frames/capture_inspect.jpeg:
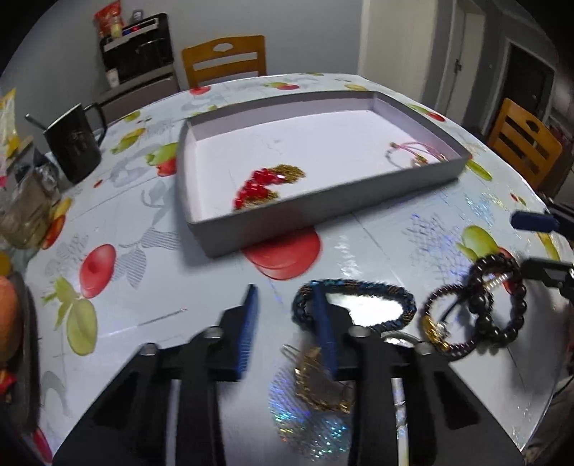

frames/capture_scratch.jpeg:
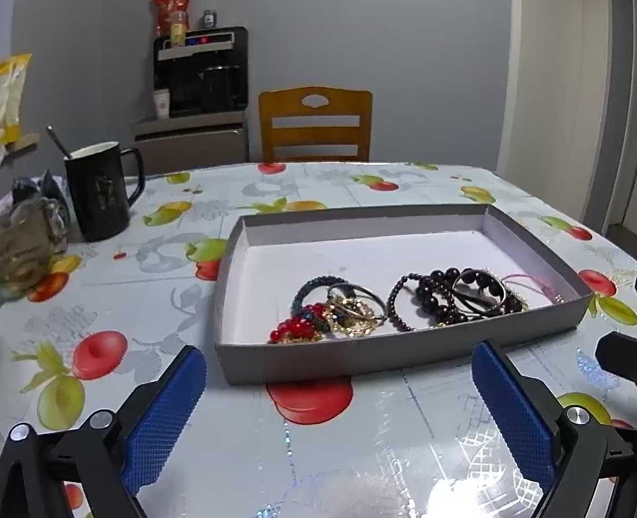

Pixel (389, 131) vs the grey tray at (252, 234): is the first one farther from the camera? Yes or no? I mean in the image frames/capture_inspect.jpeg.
yes
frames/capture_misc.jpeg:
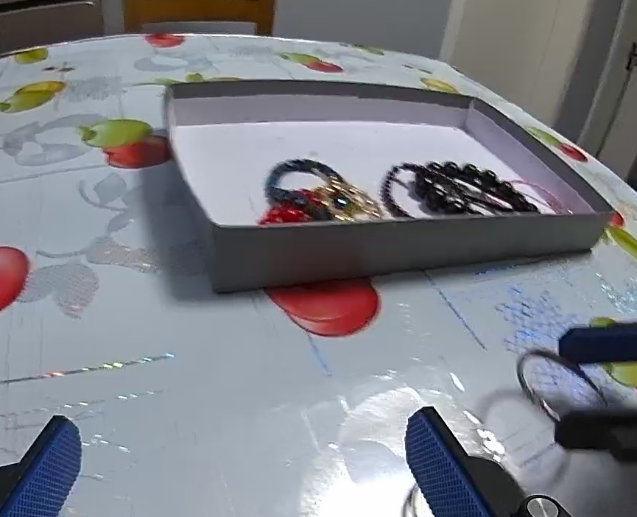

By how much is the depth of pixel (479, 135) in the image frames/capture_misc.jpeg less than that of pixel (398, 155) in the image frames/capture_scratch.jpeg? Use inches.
42.8 inches
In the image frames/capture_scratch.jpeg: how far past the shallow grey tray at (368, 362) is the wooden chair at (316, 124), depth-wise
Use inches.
about 40.2 inches
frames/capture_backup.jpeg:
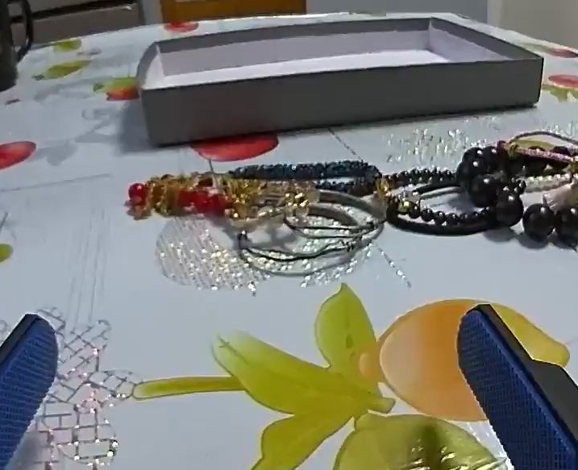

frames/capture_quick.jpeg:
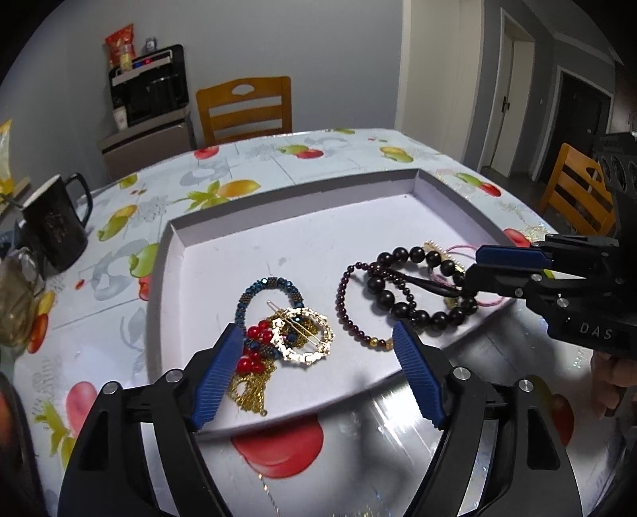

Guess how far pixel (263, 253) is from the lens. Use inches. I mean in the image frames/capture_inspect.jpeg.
about 5.8 inches
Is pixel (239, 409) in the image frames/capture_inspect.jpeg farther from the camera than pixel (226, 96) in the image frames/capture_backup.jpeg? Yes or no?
no
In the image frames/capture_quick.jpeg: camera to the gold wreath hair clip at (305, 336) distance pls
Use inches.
about 6.1 inches
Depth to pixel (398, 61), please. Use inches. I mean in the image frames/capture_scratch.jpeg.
about 50.3 inches
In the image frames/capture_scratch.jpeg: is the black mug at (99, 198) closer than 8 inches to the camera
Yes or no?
no
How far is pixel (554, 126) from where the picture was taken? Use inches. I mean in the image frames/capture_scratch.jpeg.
about 63.2 inches
